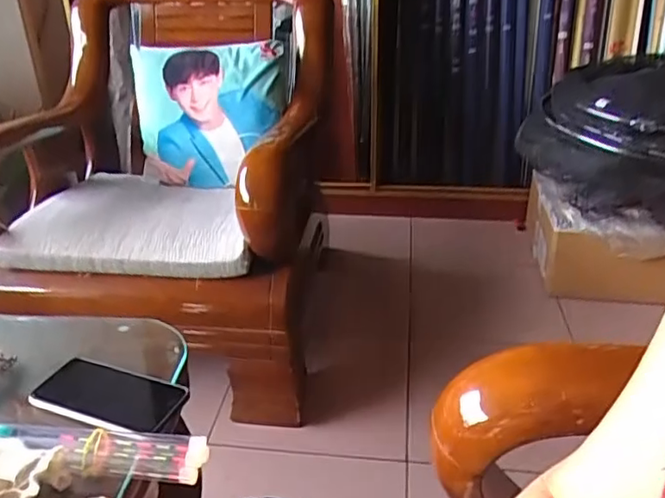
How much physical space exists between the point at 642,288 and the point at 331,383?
801 mm

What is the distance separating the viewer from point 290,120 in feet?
4.55

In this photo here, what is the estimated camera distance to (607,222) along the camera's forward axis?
1469mm

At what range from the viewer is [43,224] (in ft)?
4.19

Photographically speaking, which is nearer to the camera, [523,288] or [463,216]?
[523,288]

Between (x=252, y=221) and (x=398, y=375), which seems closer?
(x=252, y=221)

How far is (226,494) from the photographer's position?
117.6 cm

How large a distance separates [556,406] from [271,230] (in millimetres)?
718

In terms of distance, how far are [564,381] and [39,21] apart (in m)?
2.32

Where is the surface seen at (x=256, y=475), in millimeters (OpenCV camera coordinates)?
(-151, 451, 1184)

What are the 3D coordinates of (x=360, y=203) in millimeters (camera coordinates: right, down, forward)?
(98, -156, 2050)

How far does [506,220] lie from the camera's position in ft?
6.95

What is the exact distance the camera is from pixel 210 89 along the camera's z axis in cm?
147.1

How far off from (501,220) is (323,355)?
0.99m

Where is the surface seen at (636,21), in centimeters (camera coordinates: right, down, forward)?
(94.3, -70.6, 185.1)

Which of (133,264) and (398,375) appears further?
(398,375)

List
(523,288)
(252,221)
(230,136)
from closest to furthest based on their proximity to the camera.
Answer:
(252,221) < (230,136) < (523,288)

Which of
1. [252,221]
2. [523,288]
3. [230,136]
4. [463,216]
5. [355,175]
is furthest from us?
[355,175]

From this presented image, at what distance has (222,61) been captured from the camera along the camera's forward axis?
149.9 cm

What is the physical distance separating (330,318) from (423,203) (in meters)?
0.72

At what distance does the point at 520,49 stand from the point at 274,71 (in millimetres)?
873

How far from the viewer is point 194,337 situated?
47.79 inches

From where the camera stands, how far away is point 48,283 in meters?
1.21
